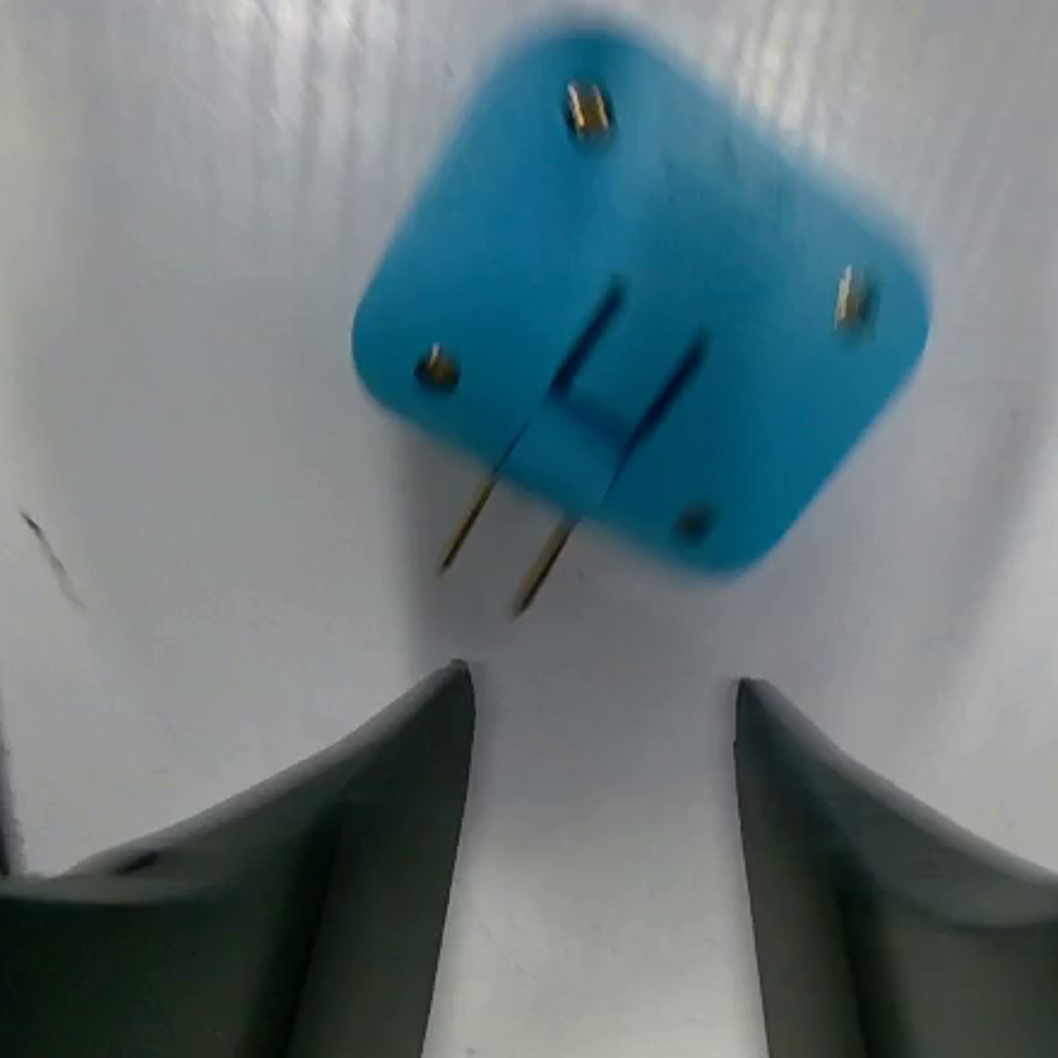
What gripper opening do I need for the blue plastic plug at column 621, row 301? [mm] 66 mm
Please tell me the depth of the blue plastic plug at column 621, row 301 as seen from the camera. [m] 0.117 m
